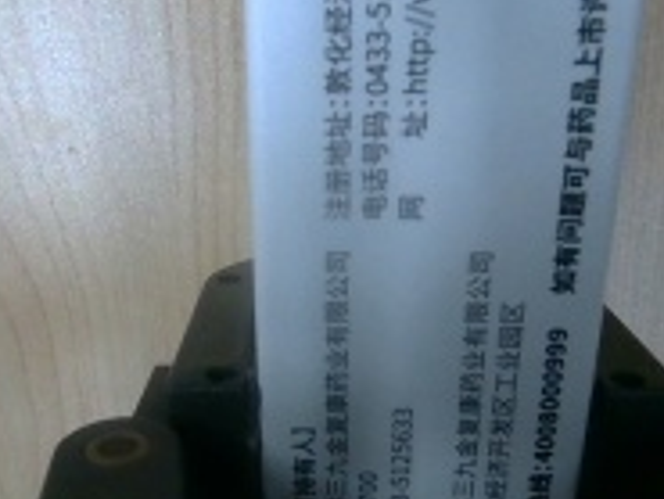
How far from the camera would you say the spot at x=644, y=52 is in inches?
About 5.9 inches

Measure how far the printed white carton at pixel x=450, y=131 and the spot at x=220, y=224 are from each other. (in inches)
About 4.2 inches

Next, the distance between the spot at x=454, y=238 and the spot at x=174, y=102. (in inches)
About 4.1 inches

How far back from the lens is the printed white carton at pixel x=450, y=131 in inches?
About 2.3 inches

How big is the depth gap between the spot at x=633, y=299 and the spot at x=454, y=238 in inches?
About 4.2 inches

